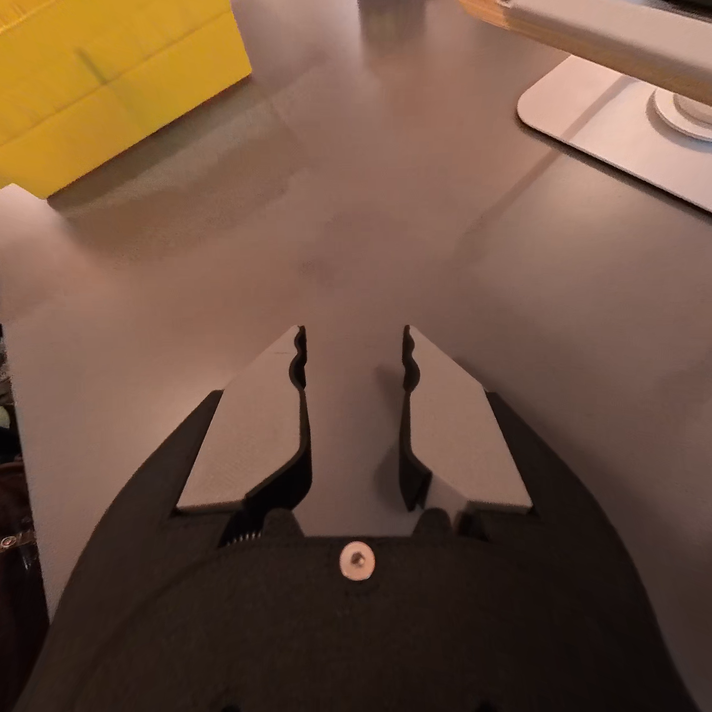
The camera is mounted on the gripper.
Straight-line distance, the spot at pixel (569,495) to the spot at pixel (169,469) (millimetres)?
~89 mm
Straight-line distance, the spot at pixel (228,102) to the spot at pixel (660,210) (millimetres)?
~398 mm
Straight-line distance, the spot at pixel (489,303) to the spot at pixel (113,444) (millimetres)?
~268 mm
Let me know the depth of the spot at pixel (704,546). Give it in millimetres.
~132 mm
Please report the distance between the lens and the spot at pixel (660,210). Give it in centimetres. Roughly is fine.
~19 cm
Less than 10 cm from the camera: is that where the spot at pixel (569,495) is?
yes
